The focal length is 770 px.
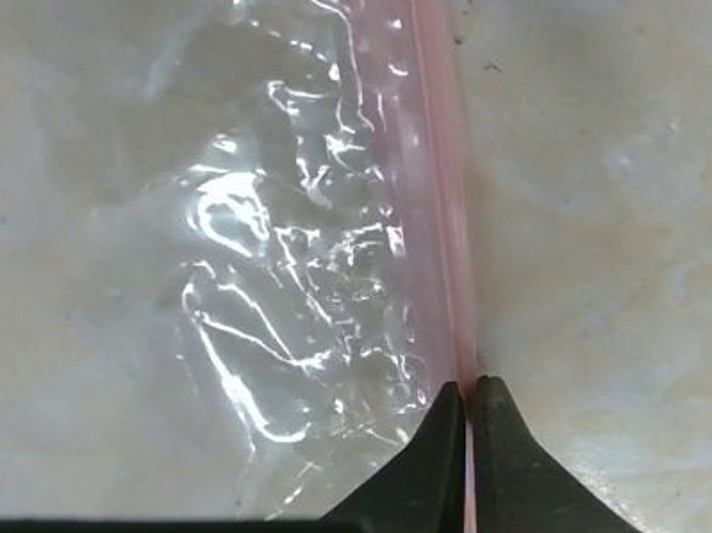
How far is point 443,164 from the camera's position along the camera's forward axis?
0.440ft

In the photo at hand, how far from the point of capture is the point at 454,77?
127 mm

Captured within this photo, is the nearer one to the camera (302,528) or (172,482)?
(302,528)

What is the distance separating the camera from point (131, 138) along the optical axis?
14.2 centimetres

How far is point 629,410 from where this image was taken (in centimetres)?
15.1

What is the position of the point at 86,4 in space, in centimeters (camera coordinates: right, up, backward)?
(-4.2, 4.2, -13.3)

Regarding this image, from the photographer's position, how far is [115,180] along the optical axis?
0.15m

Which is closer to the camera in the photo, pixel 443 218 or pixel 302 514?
pixel 443 218

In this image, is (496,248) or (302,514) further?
(302,514)

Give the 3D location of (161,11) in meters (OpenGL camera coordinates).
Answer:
(-0.030, 0.041, -0.131)

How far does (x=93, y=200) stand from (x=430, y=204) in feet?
0.20

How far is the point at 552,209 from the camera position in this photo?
134 millimetres

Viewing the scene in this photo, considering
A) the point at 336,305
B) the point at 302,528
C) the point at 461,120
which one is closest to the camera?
the point at 302,528

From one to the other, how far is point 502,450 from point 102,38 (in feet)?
0.30

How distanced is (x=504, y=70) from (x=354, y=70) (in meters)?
0.03

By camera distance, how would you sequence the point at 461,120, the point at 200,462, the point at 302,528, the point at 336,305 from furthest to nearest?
the point at 200,462, the point at 336,305, the point at 461,120, the point at 302,528

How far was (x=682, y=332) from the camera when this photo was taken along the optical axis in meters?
0.14

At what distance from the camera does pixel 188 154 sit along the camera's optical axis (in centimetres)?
14.2

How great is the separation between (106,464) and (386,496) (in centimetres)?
11.2

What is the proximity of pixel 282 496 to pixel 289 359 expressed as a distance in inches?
1.51

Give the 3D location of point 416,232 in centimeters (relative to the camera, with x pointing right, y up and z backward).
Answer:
(1.2, 0.6, -14.2)

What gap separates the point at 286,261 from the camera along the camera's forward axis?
149 millimetres

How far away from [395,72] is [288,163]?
0.03m
